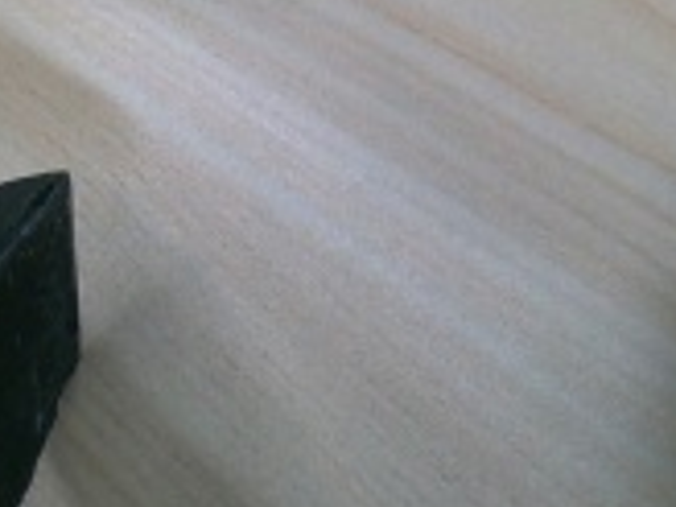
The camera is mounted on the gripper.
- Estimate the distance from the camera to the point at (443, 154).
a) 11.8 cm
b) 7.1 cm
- a) 11.8 cm
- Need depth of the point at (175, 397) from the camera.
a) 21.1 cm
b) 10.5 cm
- b) 10.5 cm
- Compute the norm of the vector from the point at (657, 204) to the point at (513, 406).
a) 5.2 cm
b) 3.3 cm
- b) 3.3 cm
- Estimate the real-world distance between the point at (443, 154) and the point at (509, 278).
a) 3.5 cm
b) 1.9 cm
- b) 1.9 cm
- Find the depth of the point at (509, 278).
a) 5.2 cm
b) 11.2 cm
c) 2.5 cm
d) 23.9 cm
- b) 11.2 cm
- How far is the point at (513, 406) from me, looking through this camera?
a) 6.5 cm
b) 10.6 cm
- b) 10.6 cm
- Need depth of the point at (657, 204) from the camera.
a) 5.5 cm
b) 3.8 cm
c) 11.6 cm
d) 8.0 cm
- c) 11.6 cm
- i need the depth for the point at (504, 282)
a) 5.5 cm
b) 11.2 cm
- b) 11.2 cm
